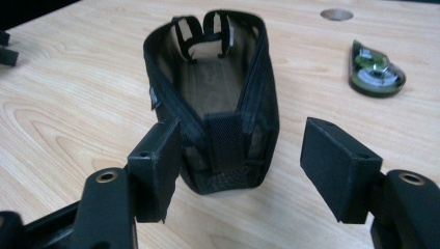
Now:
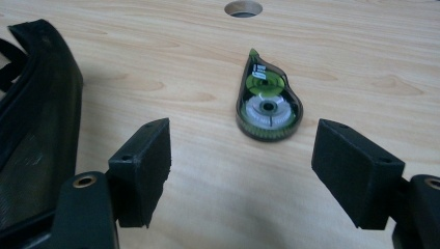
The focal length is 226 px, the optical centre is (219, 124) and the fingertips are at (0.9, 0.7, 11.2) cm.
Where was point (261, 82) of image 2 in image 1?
[367, 60]
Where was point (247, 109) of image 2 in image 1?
[360, 75]
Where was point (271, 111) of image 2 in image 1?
[379, 76]
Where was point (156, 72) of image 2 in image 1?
[278, 53]
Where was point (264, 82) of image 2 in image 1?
[369, 60]
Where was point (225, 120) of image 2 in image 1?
[340, 83]
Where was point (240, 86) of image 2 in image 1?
[348, 63]
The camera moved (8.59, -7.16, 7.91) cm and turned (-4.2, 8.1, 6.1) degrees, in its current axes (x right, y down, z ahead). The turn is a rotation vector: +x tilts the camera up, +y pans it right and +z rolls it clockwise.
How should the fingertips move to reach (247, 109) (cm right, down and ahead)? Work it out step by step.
Match in image 1: (360, 75)
Lens distortion: small
With the camera's turn undone = (360, 75) rotated by (4.2, -8.1, -6.1) degrees = (315, 49)
Disparity in x = 315 - 247 = 68 px
Pixels from centre = 315 - 219 = 96 px
Depth = (focal length * move right - pixels from centre * move ahead) / disparity = (226 * 8.59 - 96 * 7.91) / 68 = (1941.34 - 759.36) / 68 = 1181.98 / 68 = 17.4 cm
Right of the camera = (x - centre x) * depth / focal length = (247 - 219) * 17.4 / 226 = 2.2 cm
Down from the camera = (y - centre y) * depth / focal length = (109 - 124) * 17.4 / 226 = -1.2 cm
From the fingertips = (right, down, depth) - fingertips = (2.2, -1.2, 17.4) - (0.9, 0.7, 11.2) = (1.3, -1.9, 6.2) cm
If I closed now, would that point be between the fingertips? no
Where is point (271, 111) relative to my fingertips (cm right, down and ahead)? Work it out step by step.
Match in image 1: (379, 76)
Lens distortion: small
With the camera's turn undone = (379, 76) rotated by (4.2, -8.1, -6.1) degrees = (331, 49)
Disparity in y = 49 - 111 = -62 px
Pixels from centre = 49 - 124 = -75 px
Depth = (focal length * move down - pixels from centre * move ahead) / disparity = (226 * (-7.16) - (-75) * 7.91) / (-62) = (-1618.16 - (-593.25)) / (-62) = -1024.91 / (-62) = 16.5 cm
Right of the camera = (x - centre x) * depth / focal length = (271 - 219) * 16.5 / 226 = 3.8 cm
Down from the camera = (y - centre y) * depth / focal length = (111 - 124) * 16.5 / 226 = -0.9 cm
From the fingertips = (right, down, depth) - fingertips = (3.8, -0.9, 16.5) - (0.9, 0.7, 11.2) = (2.9, -1.6, 5.3) cm
If I closed now, would that point be between the fingertips? no
